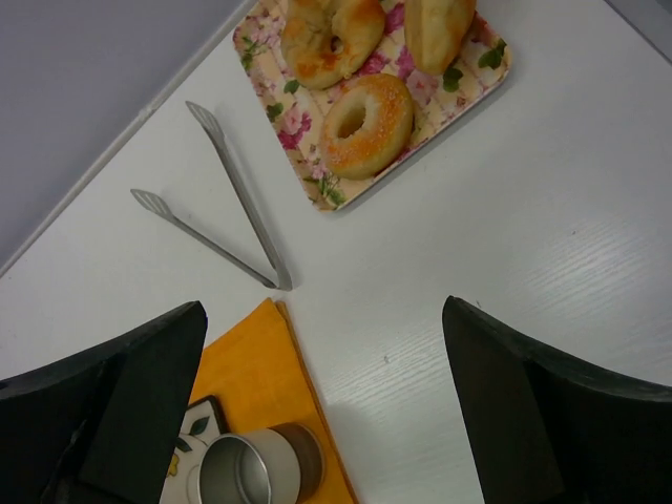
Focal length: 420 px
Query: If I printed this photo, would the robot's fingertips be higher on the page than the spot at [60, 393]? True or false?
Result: True.
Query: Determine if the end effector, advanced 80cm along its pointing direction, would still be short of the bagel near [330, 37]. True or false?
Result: false
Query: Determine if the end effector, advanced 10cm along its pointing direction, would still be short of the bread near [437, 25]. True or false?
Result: true
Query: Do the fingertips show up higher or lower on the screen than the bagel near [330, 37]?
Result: The fingertips are lower in the photo.
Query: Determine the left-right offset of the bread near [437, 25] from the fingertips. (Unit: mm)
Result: Should be 79mm right.
